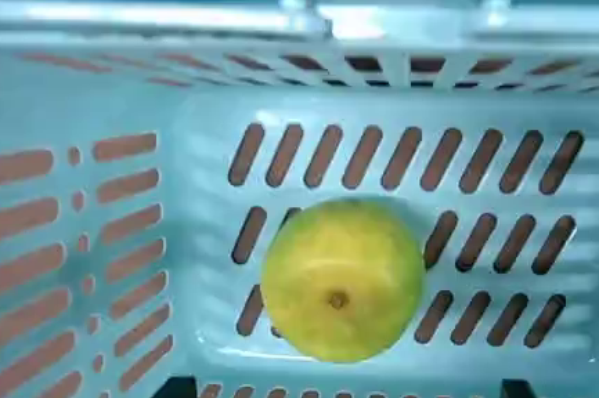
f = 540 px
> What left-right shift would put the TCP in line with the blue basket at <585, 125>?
Right: 116mm
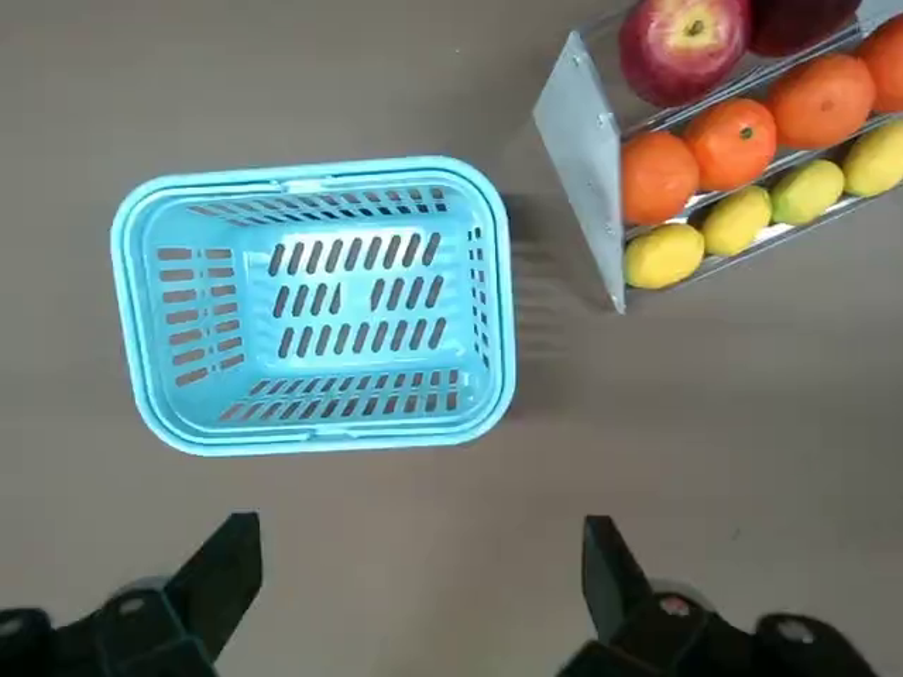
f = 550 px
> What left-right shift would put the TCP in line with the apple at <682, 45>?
Right: 146mm
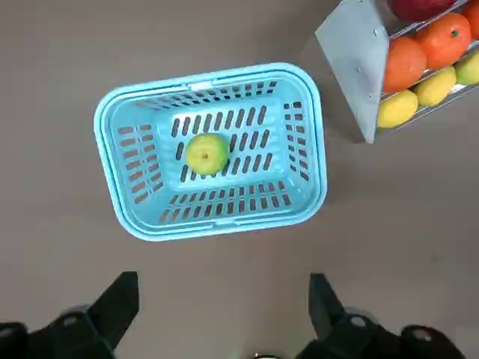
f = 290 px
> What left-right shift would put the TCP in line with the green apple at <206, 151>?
Left: 60mm
